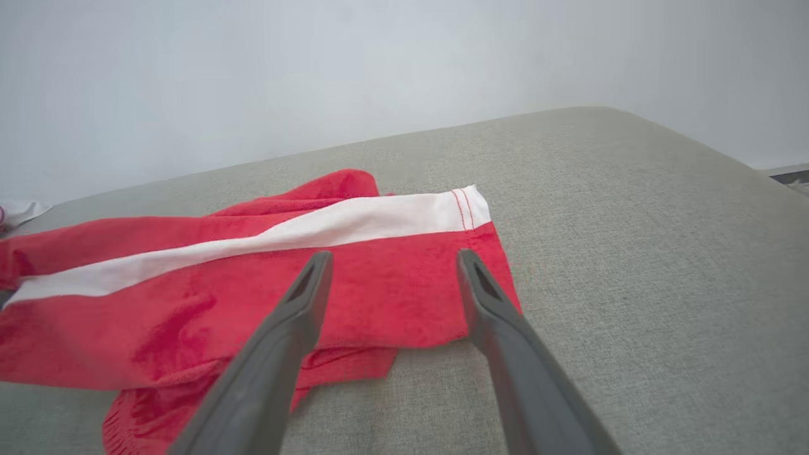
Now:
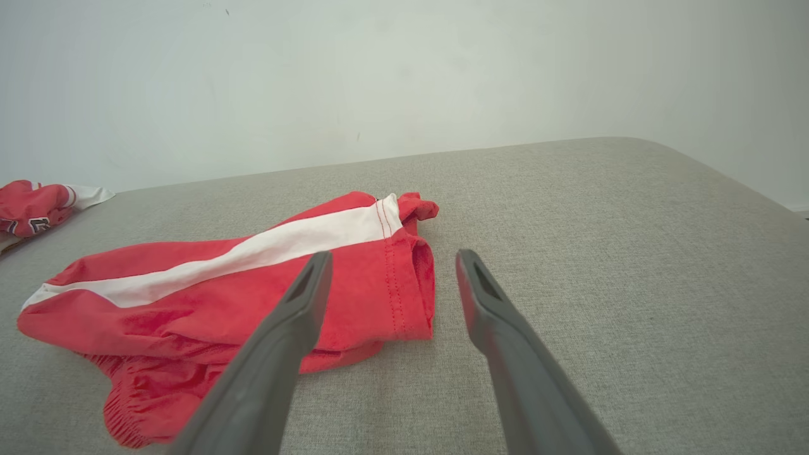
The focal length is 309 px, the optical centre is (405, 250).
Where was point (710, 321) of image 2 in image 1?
[686, 295]
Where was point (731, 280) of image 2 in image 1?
[704, 249]
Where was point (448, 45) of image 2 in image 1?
[400, 18]
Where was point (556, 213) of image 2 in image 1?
[521, 191]
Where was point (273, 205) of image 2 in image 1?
[218, 205]
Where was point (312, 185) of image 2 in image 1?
[262, 179]
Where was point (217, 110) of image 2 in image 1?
[156, 105]
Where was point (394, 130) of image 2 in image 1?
[352, 114]
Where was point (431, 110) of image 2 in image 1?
[390, 89]
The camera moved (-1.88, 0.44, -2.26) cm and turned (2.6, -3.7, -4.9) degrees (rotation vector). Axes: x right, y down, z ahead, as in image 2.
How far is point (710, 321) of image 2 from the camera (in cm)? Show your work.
Same point in image 1: (686, 295)
Lens distortion: too large to triangulate
Depth by eye ≈ 18.8 cm
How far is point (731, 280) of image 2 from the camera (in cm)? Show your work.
Same point in image 1: (704, 249)
Lens distortion: too large to triangulate
Depth by eye ≈ 20.8 cm
